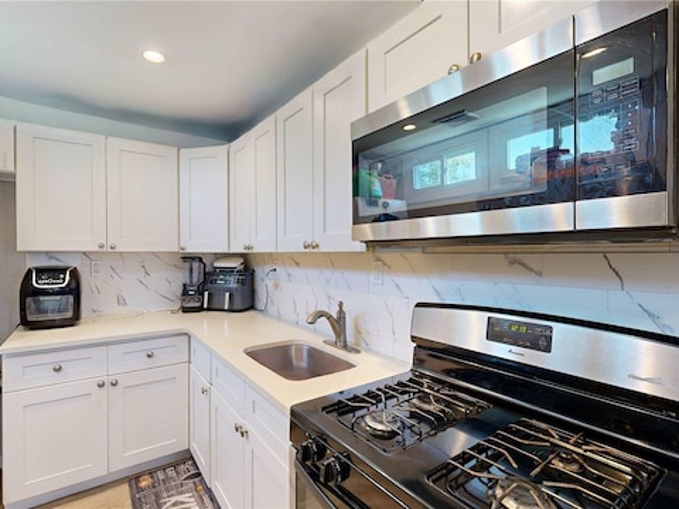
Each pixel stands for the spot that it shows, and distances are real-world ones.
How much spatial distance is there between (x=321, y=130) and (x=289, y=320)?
1.29 meters

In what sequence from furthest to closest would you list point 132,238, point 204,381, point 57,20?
1. point 132,238
2. point 204,381
3. point 57,20

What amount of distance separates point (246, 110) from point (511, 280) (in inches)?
81.4

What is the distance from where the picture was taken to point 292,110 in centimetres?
173

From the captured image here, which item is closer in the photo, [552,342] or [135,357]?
[552,342]

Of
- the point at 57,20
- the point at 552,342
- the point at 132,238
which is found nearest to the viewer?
the point at 552,342

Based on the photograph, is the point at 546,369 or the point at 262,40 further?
the point at 262,40

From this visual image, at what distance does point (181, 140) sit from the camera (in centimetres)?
273

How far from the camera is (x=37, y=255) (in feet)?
7.05

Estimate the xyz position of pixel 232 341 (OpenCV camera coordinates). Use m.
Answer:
(-0.57, 0.46, 1.80)

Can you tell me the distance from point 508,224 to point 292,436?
85 cm

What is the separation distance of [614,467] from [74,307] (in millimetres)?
2552

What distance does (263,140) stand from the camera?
1.99 m

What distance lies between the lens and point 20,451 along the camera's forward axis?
5.36ft

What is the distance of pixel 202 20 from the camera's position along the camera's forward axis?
1.45 metres

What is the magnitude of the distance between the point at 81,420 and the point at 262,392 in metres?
1.35

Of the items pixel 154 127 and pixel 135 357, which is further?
pixel 154 127

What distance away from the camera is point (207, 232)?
2467mm

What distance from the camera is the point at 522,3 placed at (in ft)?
2.89

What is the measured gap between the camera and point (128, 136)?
2489 mm

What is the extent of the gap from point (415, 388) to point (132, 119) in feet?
8.65

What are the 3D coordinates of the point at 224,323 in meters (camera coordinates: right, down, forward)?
(-0.77, 0.45, 2.25)

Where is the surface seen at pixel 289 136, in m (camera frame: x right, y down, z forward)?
(-0.26, -0.59, 1.76)
